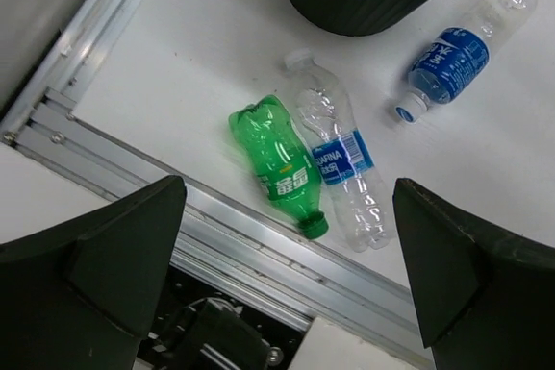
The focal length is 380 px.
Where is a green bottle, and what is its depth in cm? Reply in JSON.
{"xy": [274, 160], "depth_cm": 38.0}
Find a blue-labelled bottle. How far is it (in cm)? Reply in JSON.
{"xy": [452, 63], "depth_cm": 41.4}
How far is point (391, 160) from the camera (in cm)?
45.7
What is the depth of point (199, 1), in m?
0.438
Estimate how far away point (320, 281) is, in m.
0.437
